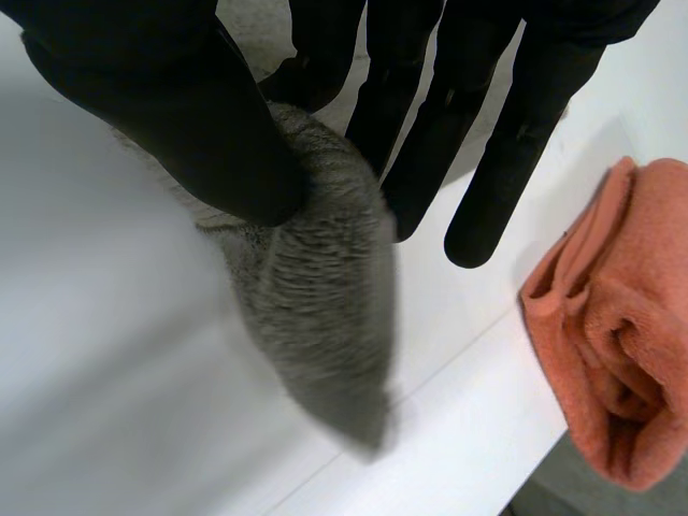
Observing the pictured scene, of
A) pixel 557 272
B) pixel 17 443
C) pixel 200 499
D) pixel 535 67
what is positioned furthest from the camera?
pixel 557 272

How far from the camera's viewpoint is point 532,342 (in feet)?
1.07

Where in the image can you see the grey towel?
(324, 312)

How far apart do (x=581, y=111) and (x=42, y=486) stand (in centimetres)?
44.1

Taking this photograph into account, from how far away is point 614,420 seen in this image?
0.35 m

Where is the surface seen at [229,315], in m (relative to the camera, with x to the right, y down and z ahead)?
(-0.052, 0.029, 0.199)

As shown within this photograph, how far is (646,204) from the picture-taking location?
13.30 inches

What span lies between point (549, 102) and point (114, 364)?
0.19m

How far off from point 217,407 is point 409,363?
116mm

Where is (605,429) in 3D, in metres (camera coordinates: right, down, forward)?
(0.222, 0.146, 0.350)

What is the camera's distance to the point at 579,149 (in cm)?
36.5

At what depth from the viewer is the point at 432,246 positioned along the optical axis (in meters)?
0.27

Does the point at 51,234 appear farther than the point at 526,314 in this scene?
No

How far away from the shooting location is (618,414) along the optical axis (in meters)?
0.35

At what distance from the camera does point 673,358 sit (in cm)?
26.3

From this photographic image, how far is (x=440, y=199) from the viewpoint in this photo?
274 millimetres

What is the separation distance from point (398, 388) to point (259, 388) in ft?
0.29

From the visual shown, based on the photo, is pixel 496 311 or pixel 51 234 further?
pixel 496 311
